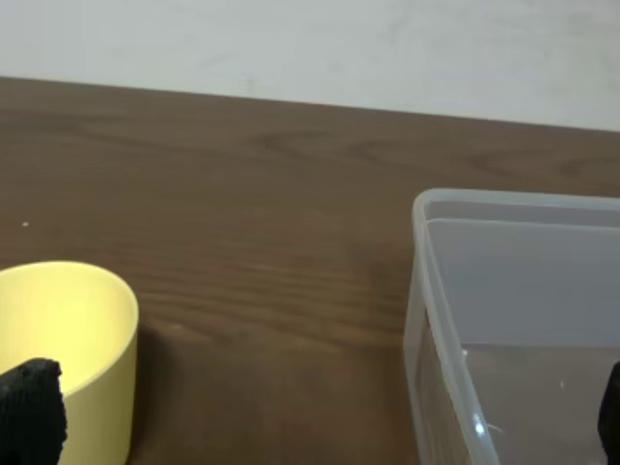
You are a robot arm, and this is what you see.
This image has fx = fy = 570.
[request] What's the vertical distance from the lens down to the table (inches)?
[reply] ~9.7 inches
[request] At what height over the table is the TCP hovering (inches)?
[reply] ~6.6 inches
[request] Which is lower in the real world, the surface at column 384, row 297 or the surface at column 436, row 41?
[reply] The surface at column 384, row 297
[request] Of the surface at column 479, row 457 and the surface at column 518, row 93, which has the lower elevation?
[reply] The surface at column 518, row 93
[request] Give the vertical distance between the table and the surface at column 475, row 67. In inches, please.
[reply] ~2.4 inches
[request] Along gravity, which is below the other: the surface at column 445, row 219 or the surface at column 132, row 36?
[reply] The surface at column 132, row 36
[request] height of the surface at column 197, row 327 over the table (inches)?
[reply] ~0.0 inches
